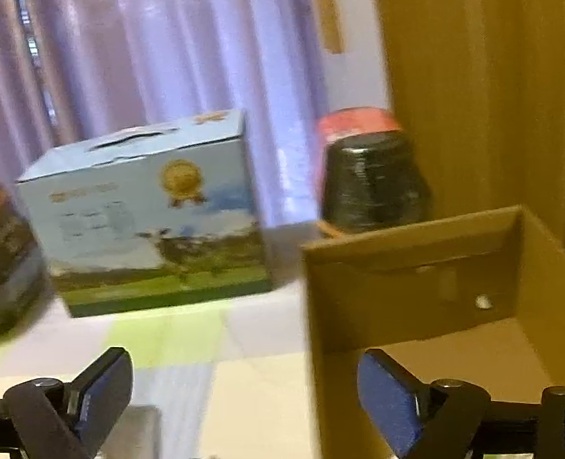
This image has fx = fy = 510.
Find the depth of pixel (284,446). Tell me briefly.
About 16.4 inches.
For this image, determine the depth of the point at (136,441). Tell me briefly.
16.3 inches or so.
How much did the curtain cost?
Can't tell from the photo.
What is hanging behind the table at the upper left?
It is a light purple curtain.
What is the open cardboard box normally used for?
It is normally used for storing or carrying things.
